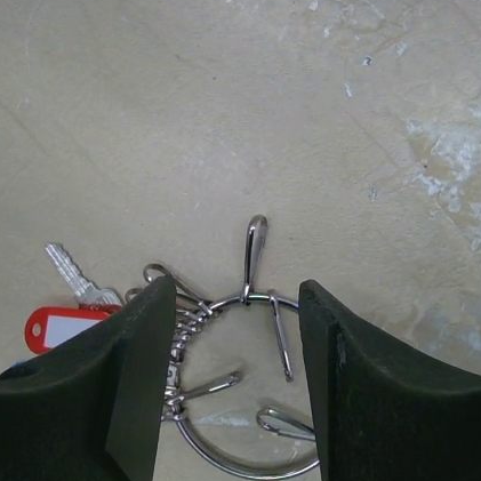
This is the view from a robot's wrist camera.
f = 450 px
the silver key at x=87, y=293 L-R distance from jaws: 7 cm left
axial distance tip to the silver key at x=87, y=293: 3 cm
